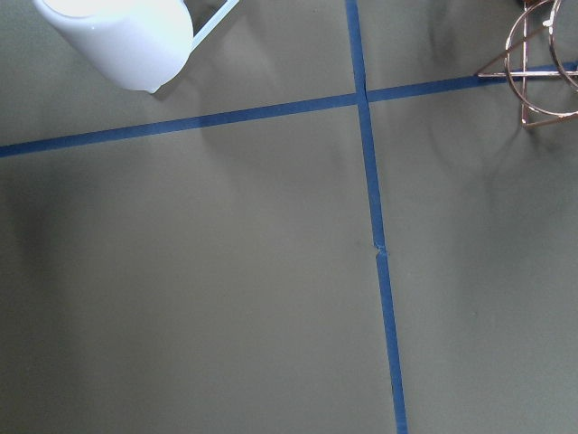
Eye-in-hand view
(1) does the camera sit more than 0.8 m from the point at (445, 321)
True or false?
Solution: False
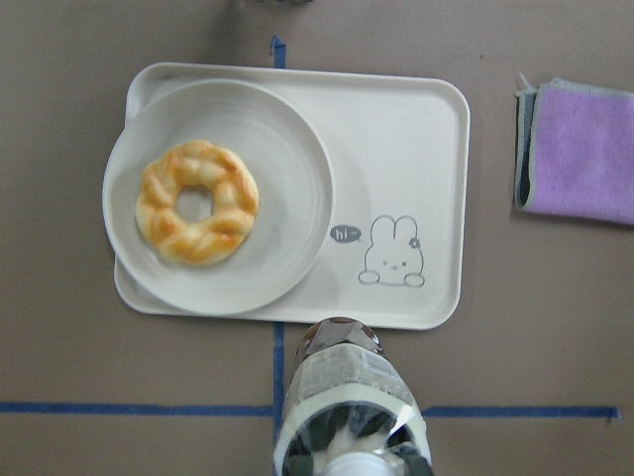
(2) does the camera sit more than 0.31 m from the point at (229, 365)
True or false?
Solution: True
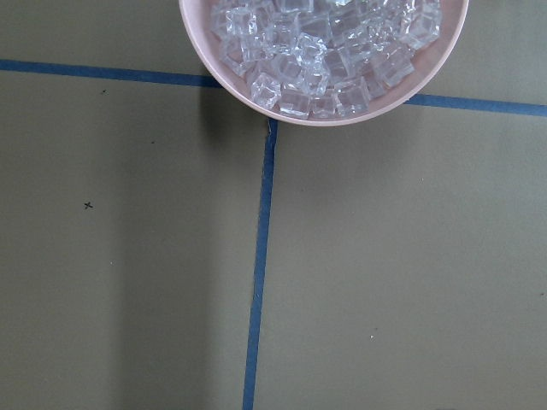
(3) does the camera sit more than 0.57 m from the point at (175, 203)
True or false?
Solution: False
